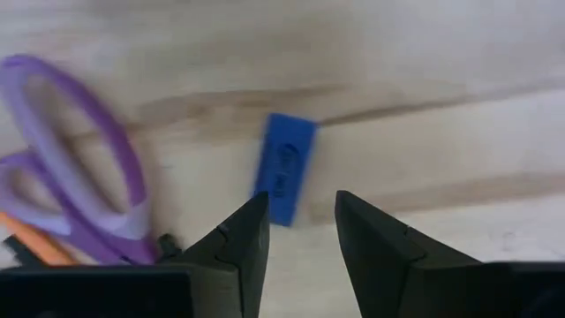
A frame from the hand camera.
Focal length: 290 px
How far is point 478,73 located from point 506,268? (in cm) ~9.4 centimeters
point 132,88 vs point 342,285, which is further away Point 342,285
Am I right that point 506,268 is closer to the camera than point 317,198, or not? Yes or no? Yes
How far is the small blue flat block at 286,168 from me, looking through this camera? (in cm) ~12.4 centimeters
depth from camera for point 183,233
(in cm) ~14.3 centimeters
